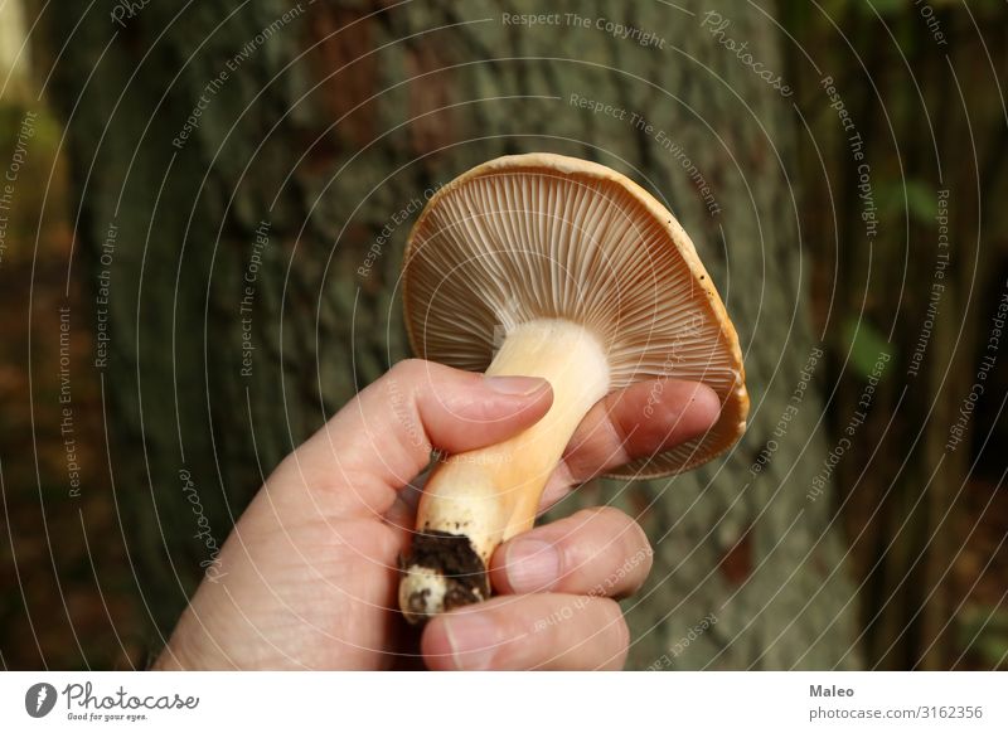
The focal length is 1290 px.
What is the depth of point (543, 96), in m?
0.336
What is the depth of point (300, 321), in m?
0.339
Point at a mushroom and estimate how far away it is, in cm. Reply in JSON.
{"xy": [558, 326], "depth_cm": 28.9}
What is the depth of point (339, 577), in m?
0.283
